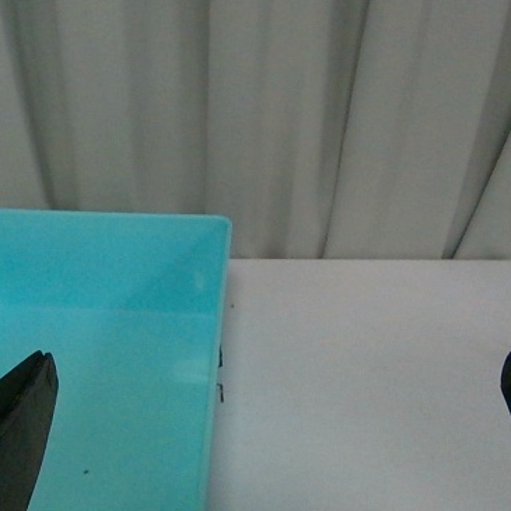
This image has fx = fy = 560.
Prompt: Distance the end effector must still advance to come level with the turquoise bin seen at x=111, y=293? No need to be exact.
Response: 34 cm along the approach axis.

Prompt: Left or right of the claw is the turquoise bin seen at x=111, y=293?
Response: The answer is left.

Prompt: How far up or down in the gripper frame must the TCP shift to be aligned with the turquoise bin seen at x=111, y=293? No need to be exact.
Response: Move 23 cm down.

